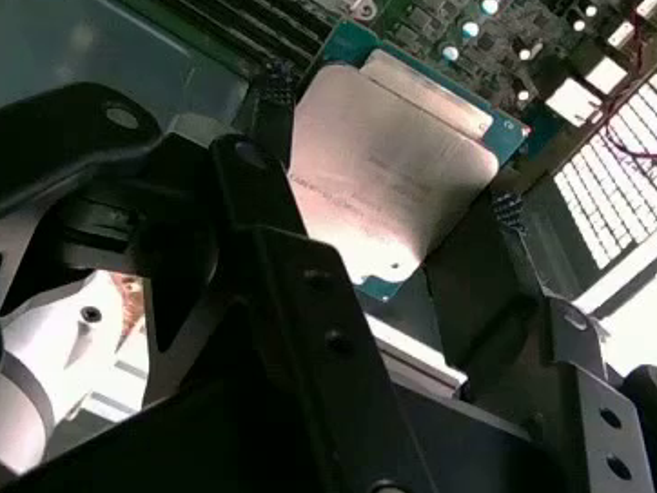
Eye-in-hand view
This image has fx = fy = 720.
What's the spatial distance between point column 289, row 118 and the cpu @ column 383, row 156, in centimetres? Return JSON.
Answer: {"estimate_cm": 2.3}
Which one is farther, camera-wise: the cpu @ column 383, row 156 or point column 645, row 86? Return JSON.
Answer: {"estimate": "point column 645, row 86"}
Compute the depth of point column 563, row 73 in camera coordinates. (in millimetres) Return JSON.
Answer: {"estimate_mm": 341}
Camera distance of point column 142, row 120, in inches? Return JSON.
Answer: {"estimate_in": 4.2}
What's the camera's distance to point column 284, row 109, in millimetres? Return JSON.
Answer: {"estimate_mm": 130}
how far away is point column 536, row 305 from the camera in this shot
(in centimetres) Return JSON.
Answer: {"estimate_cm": 12.4}
